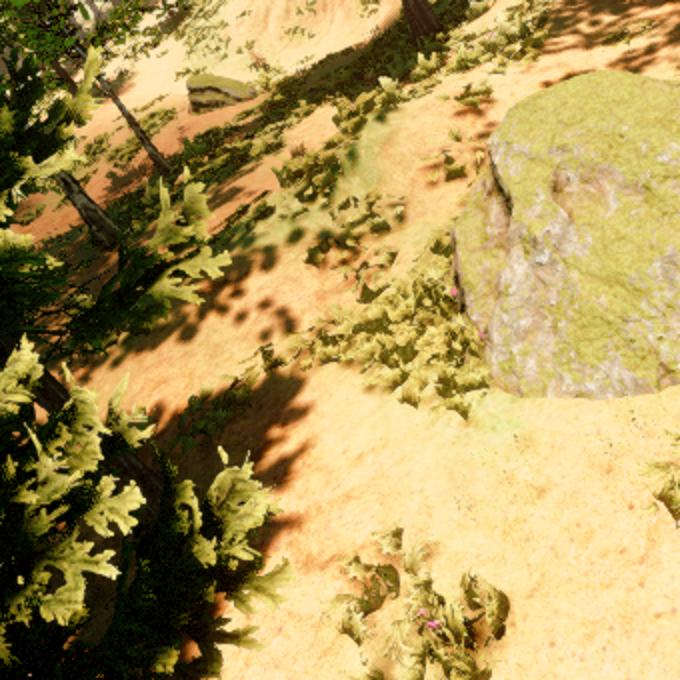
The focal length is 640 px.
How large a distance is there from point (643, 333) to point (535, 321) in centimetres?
82

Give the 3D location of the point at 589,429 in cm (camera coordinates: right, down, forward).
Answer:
(166, 58, 412)

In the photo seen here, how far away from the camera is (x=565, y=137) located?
5027 mm

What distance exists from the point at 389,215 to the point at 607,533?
4.97m

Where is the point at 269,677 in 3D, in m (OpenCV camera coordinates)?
(-0.39, 1.95, 3.95)

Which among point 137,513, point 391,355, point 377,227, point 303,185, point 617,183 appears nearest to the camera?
point 137,513

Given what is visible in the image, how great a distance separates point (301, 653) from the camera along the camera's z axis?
3.96 m

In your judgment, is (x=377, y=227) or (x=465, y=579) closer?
(x=465, y=579)

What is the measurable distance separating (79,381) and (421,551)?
5449mm

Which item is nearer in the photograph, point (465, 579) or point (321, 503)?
point (465, 579)

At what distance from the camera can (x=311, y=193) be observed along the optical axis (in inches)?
319

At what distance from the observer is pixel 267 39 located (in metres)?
21.1

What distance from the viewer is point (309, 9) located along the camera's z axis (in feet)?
66.6

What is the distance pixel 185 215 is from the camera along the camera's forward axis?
5234 mm

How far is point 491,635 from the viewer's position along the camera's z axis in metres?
3.45

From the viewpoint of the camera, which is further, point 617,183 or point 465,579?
point 617,183

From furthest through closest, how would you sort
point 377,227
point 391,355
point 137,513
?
point 377,227, point 391,355, point 137,513

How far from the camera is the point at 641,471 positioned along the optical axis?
3647 mm

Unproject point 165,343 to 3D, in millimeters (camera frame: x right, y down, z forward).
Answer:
(-1982, 8, 7745)

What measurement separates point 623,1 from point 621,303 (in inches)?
290

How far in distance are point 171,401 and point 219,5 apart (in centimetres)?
2058

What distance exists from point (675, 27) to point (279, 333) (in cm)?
678

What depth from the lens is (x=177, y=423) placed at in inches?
264
